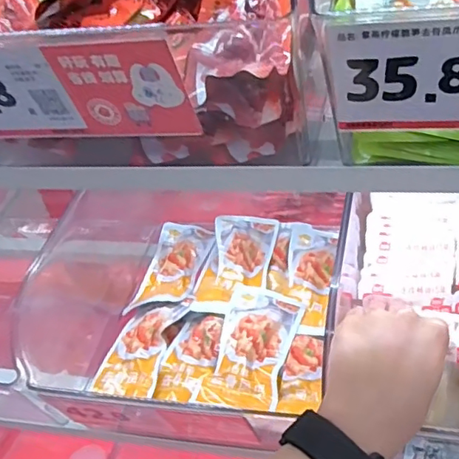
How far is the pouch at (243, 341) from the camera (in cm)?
48.9
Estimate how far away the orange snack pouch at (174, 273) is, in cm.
59.2
